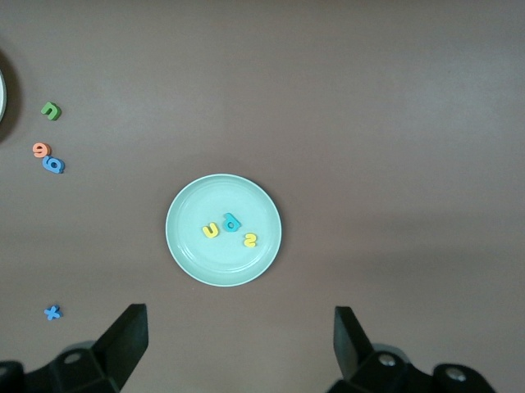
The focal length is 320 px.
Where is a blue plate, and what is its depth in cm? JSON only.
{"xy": [221, 261], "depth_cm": 57.1}
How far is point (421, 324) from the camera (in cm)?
58.6
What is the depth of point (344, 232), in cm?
56.5
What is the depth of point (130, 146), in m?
0.55
